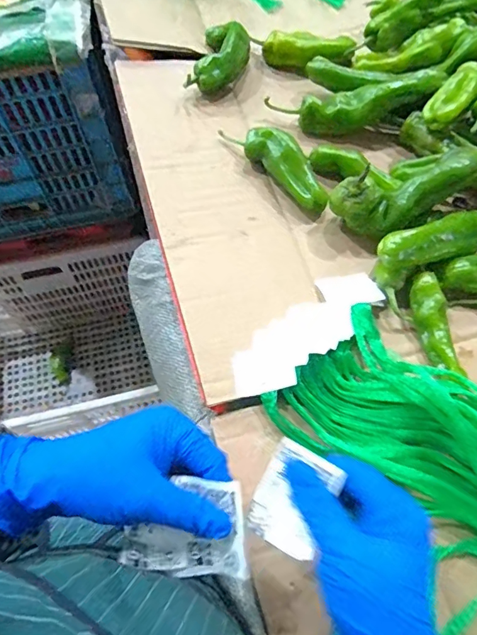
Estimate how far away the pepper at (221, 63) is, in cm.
63.7
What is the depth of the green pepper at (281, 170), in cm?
55.9
